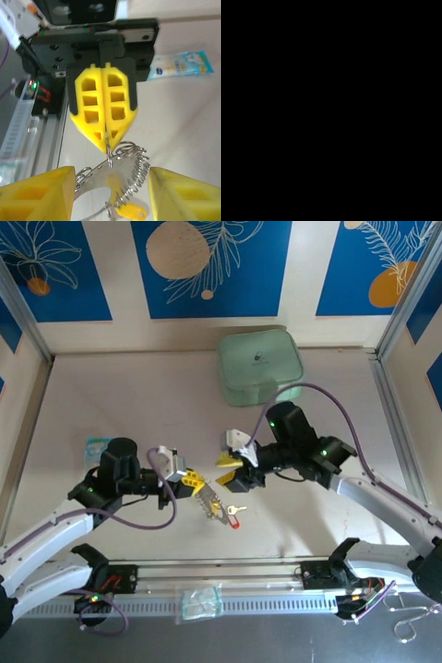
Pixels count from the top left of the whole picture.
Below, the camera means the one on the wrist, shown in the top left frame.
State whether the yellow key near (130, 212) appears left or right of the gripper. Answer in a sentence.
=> Relative to the gripper, the yellow key near (130, 212) is on the right.
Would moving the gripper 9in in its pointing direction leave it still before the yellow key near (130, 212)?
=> no
